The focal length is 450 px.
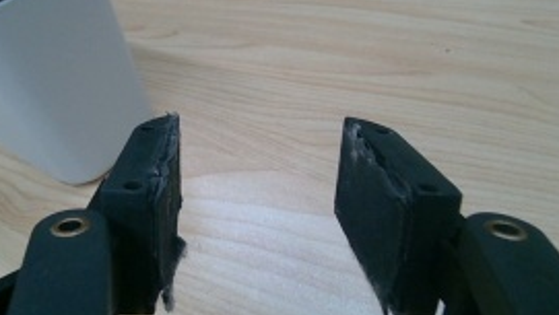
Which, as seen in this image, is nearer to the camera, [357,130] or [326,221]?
[357,130]

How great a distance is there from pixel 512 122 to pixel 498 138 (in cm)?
1.4

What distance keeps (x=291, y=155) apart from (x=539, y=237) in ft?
0.549

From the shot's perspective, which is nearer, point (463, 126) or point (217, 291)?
point (217, 291)

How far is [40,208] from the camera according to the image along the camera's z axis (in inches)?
9.07

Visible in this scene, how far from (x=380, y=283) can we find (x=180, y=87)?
222 mm

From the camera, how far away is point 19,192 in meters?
0.240

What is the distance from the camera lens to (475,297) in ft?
0.232

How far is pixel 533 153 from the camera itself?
223mm

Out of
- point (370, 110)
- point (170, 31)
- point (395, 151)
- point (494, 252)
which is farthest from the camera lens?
point (170, 31)

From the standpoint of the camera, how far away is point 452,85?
25.8 cm

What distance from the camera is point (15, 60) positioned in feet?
0.578

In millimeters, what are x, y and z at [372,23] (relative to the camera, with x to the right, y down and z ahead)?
(61, -90, 305)

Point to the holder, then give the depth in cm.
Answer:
(9, 46), 17.1 cm

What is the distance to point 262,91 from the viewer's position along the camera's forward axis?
27.3 centimetres

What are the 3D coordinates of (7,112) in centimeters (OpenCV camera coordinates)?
(-13.1, -2.2, 19.9)

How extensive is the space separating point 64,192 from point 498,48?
0.262 meters

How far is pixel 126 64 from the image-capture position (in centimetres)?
22.8
